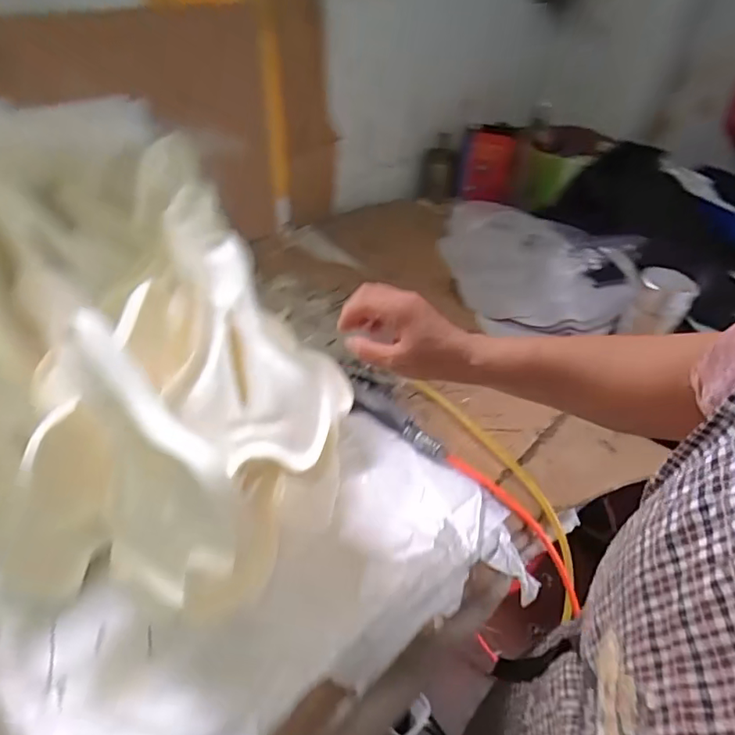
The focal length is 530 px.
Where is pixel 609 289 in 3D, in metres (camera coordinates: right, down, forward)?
(0.454, -0.146, 0.985)

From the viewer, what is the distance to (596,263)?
915 millimetres

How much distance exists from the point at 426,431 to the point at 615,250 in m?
0.529

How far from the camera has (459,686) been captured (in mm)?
1129

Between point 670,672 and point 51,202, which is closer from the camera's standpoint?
point 670,672

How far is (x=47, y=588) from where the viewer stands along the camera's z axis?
1.711 ft

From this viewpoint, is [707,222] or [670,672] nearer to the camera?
[670,672]

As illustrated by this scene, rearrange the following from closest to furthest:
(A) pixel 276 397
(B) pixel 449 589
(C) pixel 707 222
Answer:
(A) pixel 276 397
(B) pixel 449 589
(C) pixel 707 222

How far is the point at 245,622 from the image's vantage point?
52.6cm

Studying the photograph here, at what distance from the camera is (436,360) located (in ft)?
1.478

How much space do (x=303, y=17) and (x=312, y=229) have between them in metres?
0.401

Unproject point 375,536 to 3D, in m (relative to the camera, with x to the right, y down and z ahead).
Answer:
(0.009, 0.194, 0.602)

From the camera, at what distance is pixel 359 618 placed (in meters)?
0.535

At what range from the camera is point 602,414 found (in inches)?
17.56

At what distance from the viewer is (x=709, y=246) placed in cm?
114.7

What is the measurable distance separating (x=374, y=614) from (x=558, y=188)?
1.048m

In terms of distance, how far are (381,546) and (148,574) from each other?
0.242m

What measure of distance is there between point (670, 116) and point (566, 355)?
1.304m

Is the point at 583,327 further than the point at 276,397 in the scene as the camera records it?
Yes

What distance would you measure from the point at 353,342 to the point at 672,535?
0.295 metres

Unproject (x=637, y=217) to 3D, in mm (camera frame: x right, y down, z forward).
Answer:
(595, -330, 1158)

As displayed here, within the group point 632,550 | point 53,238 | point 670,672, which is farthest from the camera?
point 53,238

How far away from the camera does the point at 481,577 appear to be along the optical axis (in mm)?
609
